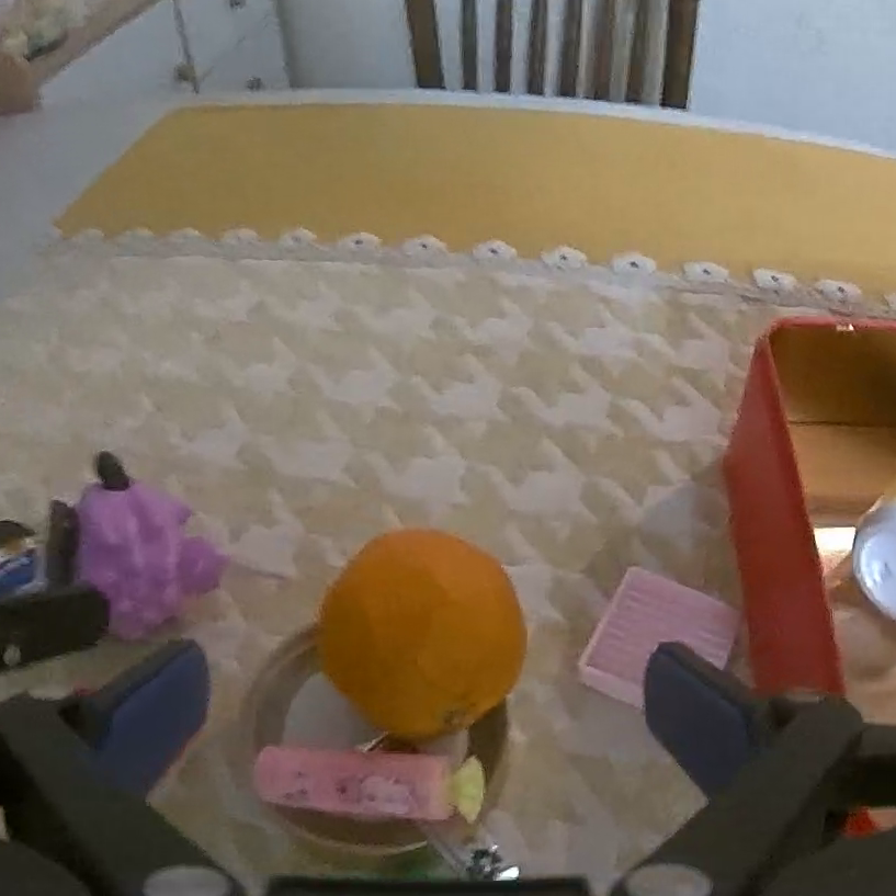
**Question:** Because of the pink case at (653,612), which side of the frame is the risky lane, right or left?
**Answer:** right

**Question:** A crop window starts centred on the image; to bring it closer to the pink case at (653,612), should it slide right or left?
**Answer:** right

